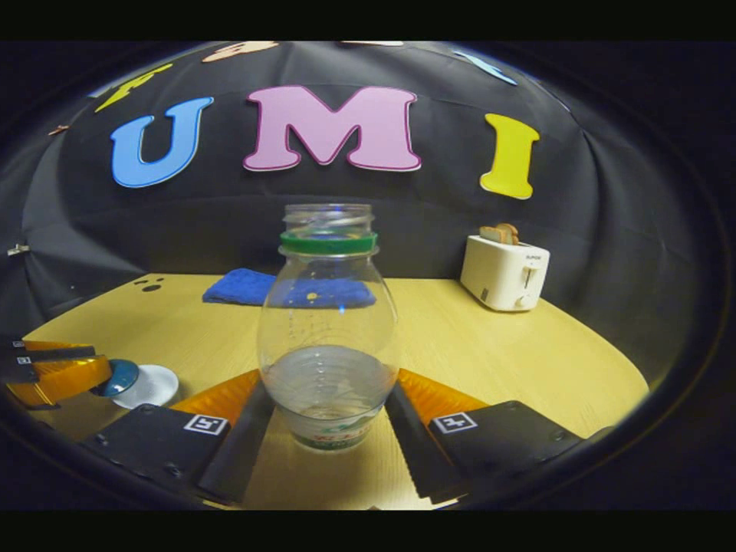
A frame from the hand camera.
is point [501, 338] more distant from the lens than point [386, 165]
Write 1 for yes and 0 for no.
0

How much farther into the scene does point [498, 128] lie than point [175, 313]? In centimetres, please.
7.7 cm

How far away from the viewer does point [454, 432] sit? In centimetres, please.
6.6 cm

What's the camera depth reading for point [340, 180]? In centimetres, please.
46.5 cm

